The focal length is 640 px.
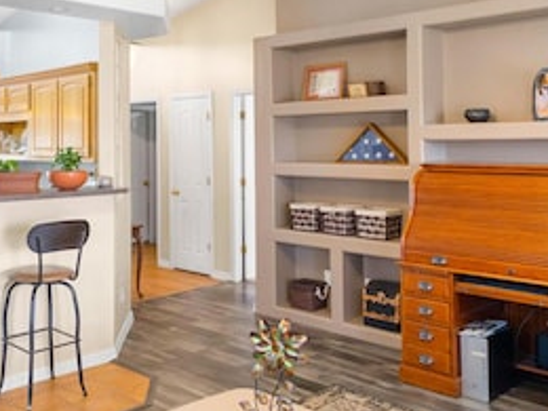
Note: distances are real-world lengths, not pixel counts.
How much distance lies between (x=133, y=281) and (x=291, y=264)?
5.42ft

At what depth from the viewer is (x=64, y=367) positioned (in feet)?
13.4

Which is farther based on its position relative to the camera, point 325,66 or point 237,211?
point 237,211

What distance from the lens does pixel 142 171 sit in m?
8.60

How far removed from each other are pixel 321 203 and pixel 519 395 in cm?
201

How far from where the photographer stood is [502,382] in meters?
4.12

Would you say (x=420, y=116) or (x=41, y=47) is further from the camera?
(x=41, y=47)

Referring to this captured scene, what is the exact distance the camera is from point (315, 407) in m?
3.78

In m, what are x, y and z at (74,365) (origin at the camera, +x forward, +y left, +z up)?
(4.13, 1.29, -1.02)

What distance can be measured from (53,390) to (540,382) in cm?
293

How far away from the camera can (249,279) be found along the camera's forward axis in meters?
6.83

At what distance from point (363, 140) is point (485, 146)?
2.95 feet

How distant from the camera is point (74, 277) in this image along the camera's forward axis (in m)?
3.69

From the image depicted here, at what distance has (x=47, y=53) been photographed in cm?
665

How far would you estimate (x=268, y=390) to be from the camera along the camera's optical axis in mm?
3718

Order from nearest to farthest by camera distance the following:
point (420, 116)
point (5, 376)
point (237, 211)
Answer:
point (5, 376), point (420, 116), point (237, 211)

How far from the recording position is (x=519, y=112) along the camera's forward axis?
443cm

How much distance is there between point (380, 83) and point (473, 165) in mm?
1119

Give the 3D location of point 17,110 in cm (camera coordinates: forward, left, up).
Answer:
(667, 281, 103)

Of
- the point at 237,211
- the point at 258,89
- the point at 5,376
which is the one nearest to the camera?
the point at 5,376

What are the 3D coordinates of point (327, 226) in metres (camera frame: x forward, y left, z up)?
(5.16, -0.39, -0.14)

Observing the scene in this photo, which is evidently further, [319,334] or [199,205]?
[199,205]

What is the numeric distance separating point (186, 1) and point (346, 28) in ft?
7.93
